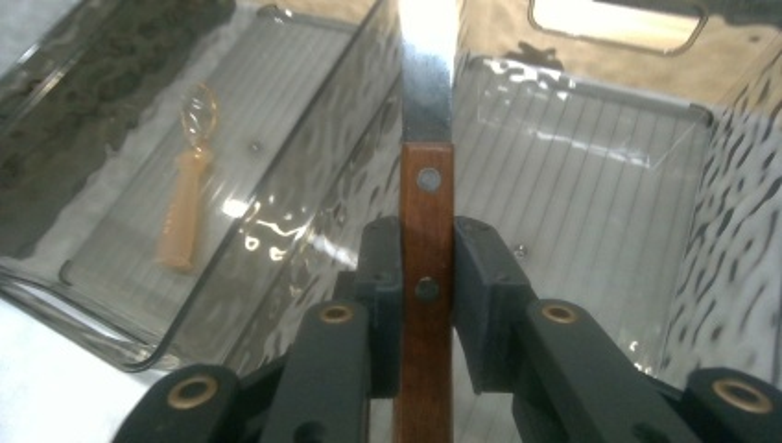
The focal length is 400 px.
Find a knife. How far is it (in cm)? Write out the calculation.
Location: (426, 154)
Edge pixels: (401, 221), (451, 221)
Apparent size = 451 − 401 = 50 px
True size ≈ 1.1 cm
Depth = focal length × true size / apparent size = 400 × 1.1 / 50 = 8.8 cm
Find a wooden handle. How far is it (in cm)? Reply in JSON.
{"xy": [177, 237], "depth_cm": 24.1}
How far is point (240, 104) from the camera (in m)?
0.288
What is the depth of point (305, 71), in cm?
29.3
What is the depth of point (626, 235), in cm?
21.0
